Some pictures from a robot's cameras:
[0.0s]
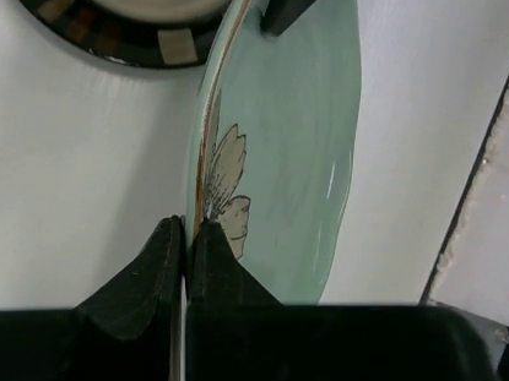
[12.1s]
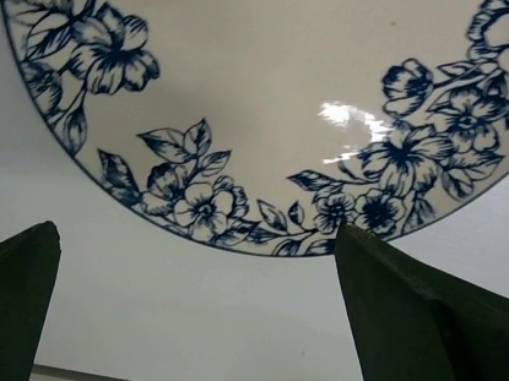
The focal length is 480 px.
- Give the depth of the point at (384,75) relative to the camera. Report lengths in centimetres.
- 19.9 centimeters
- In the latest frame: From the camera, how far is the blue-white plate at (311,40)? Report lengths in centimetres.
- 19.0 centimeters
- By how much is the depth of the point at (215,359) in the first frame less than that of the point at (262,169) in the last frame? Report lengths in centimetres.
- 18.1 centimeters
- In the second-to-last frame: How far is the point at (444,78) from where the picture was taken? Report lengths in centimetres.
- 39.9 centimeters
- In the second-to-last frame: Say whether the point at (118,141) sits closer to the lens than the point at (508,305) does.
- Yep
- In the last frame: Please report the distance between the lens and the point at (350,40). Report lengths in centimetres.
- 19.0 centimeters
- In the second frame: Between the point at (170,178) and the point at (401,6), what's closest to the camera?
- The point at (401,6)
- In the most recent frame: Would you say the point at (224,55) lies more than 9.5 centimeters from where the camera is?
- Yep
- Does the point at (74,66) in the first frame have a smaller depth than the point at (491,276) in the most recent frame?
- Nope
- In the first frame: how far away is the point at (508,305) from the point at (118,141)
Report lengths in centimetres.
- 36.3 centimeters
